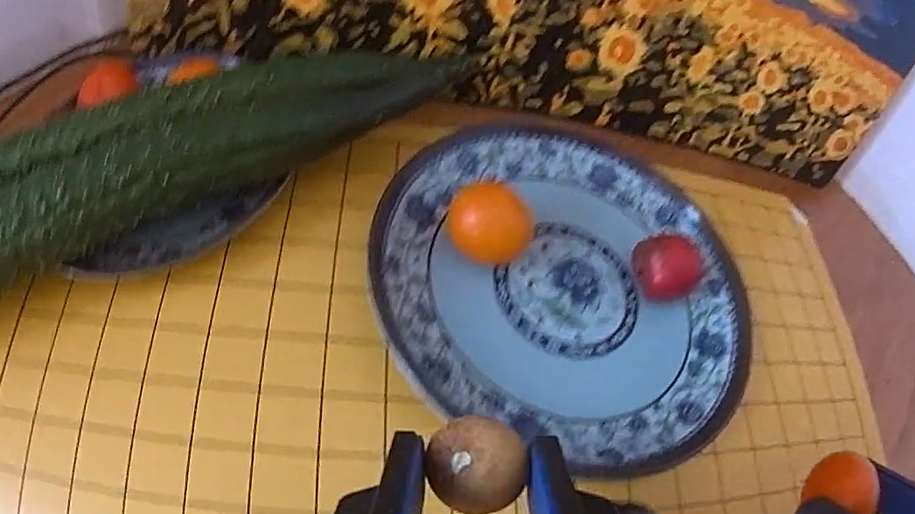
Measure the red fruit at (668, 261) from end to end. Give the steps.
True size ≈ 2.9 cm
Endpoints: (662, 234), (678, 299)
Apparent size = √((678 - 662)² + (299 - 234)²) = 67 px
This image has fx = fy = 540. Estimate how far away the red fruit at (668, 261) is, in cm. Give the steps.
Depth = focal length · true size / apparent size = 540 · 2.9 / 67 = 23.4 cm
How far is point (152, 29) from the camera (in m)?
0.227
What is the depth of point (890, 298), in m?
0.312
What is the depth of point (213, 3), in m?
0.223
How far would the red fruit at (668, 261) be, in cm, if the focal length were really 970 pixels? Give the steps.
Depth = focal length · true size / apparent size = 970 · 2.9 / 67 = 42.0 cm
